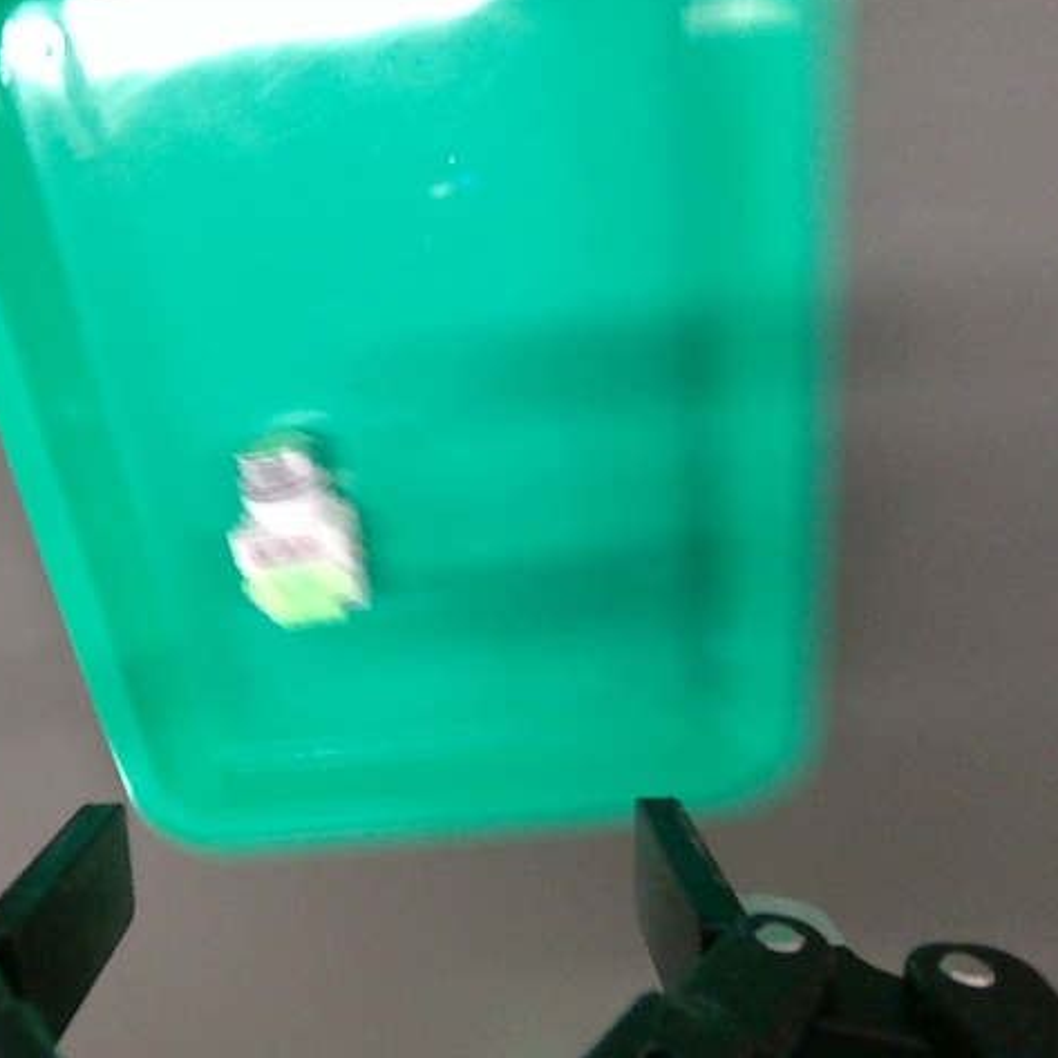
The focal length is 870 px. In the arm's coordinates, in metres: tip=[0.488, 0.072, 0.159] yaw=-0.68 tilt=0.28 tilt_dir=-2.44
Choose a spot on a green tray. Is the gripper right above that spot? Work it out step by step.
Green tray: pixel (495, 240)
Going straight down, the gripper lands at: (435, 538)
Gap right in the picture ≈ 0.022 m
Gap up in the picture ≈ 0.104 m
Picture right, in the arm's axes = (cos(yaw), sin(yaw)) = (cos(-0.68), sin(-0.68)) = (0.778, -0.629)
Picture up, in the arm's axes = (-sin(yaw), cos(yaw)) = (0.629, 0.778)
Move = gap right × picture right + gap up × picture up = 0.022 × (0.778, -0.629) + 0.104 × (0.629, 0.778) = (0.083, 0.067) m
Target = tip + move = (0.488, 0.072) + (0.083, 0.067) = (0.571, 0.139) m
Distance to move = √(0.083² + 0.067²) = 0.107 m
Lined up (within 0.02 m)? 0.107 ≥ 0.02, so no
